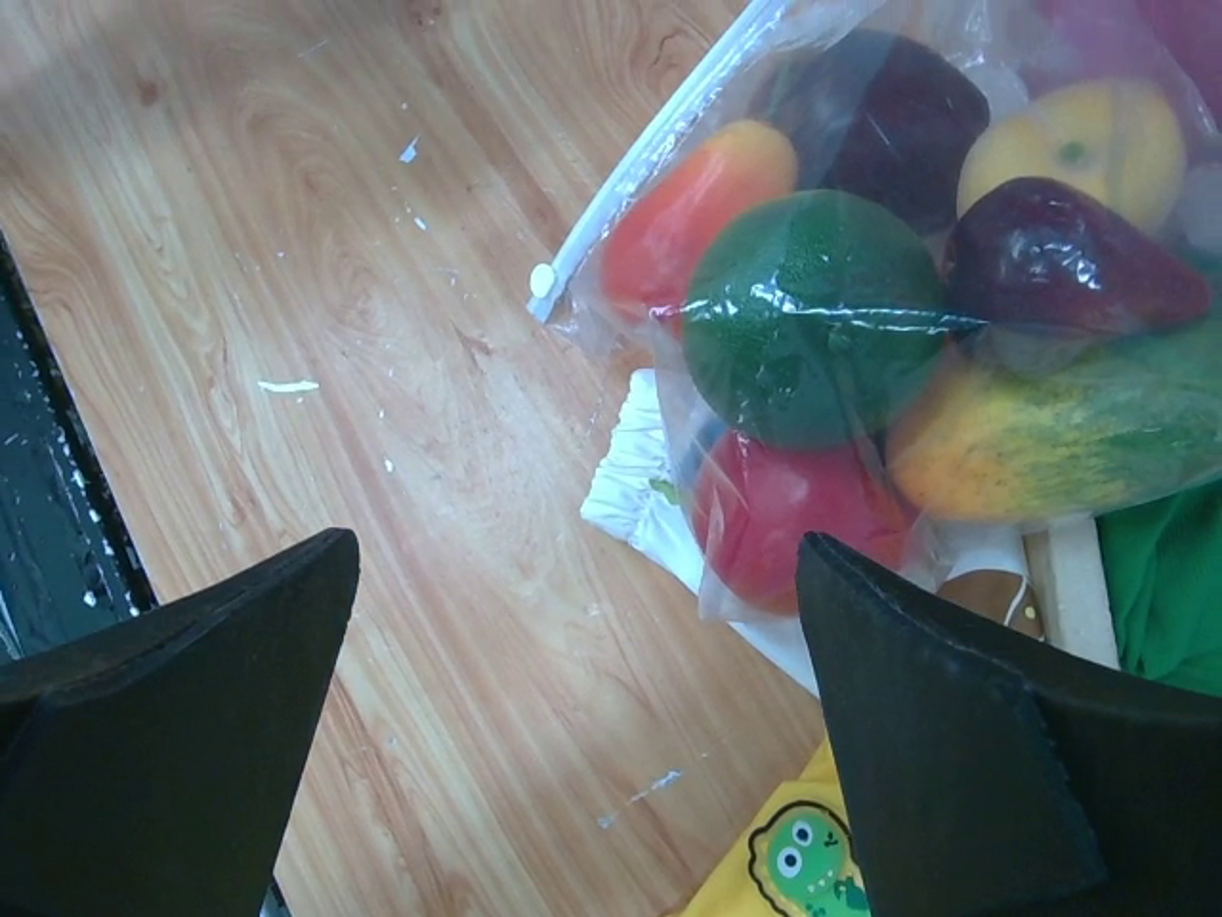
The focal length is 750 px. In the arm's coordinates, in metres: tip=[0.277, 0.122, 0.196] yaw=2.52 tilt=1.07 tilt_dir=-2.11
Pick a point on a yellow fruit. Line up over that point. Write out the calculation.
Yellow fruit: pixel (1104, 138)
Going straight down, the gripper lands at: (651, 579)
Gap right in the picture ≈ 0.146 m
Gap up in the picture ≈ 0.126 m
Picture right, in the arm's axes = (cos(yaw), sin(yaw)) = (cos(2.52), sin(2.52)) = (-0.813, 0.582)
Picture up, in the arm's axes = (-sin(yaw), cos(yaw)) = (-0.582, -0.813)
Move = gap right × picture right + gap up × picture up = 0.146 × (-0.813, 0.582) + 0.126 × (-0.582, -0.813) = (-0.192, -0.017) m
New position = tip + move = (0.277, 0.122) + (-0.192, -0.017) = (0.085, 0.105) m
Length of the move = √((-0.192)² + (-0.017)²) = 0.193 m
Already lined up (within 0.02 m)? 0.193 ≥ 0.02, so no
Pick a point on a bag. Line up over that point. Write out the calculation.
Bag: pixel (905, 247)
Going straight down, the gripper lands at: (651, 579)
Gap right in the picture ≈ 0.084 m
Gap up in the picture ≈ 0.089 m
Picture right, in the arm's axes = (cos(yaw), sin(yaw)) = (cos(2.52), sin(2.52)) = (-0.813, 0.582)
Picture up, in the arm's axes = (-sin(yaw), cos(yaw)) = (-0.582, -0.813)
Move = gap right × picture right + gap up × picture up = 0.084 × (-0.813, 0.582) + 0.089 × (-0.582, -0.813) = (-0.120, -0.023) m
New position = tip + move = (0.277, 0.122) + (-0.120, -0.023) = (0.157, 0.099) m
Length of the move = √((-0.120)² + (-0.023)²) = 0.122 m
Already lined up (within 0.02 m)? 0.122 ≥ 0.02, so no
